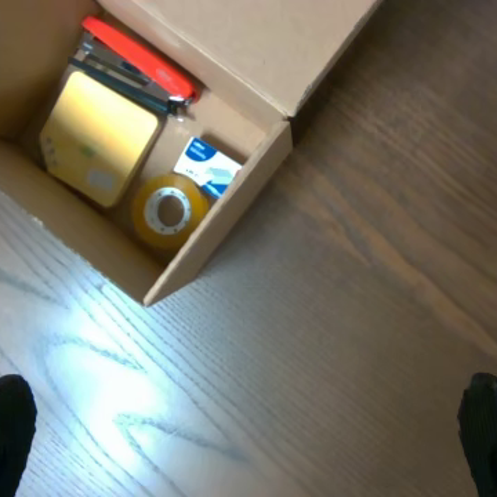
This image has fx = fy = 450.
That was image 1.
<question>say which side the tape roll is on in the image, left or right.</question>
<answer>Left.</answer>
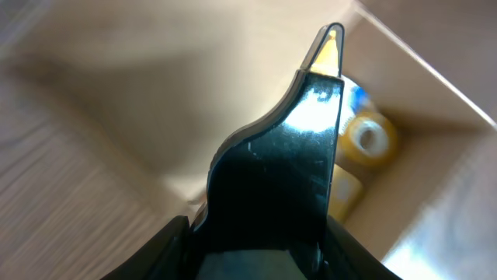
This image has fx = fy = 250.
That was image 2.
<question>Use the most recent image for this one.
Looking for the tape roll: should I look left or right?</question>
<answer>Right.</answer>
